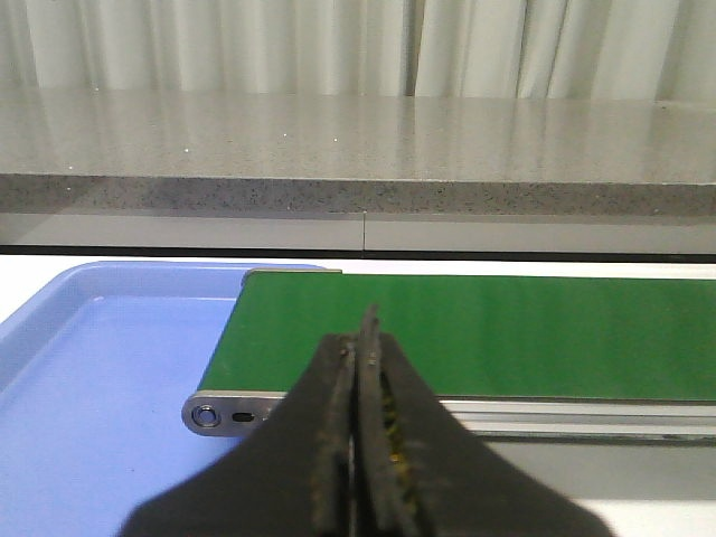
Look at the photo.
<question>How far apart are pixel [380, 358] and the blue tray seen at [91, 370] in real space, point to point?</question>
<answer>393 mm</answer>
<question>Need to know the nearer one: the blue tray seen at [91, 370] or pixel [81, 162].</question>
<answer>The blue tray seen at [91, 370]</answer>
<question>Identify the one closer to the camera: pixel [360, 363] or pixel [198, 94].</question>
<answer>Pixel [360, 363]</answer>
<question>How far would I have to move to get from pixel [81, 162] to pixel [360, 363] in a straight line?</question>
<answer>618 mm</answer>
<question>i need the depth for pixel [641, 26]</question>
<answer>1048 mm</answer>
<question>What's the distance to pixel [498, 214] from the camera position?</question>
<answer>603 mm</answer>
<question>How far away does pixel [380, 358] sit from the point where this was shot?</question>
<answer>102 mm</answer>
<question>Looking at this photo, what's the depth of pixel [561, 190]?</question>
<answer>586 mm</answer>
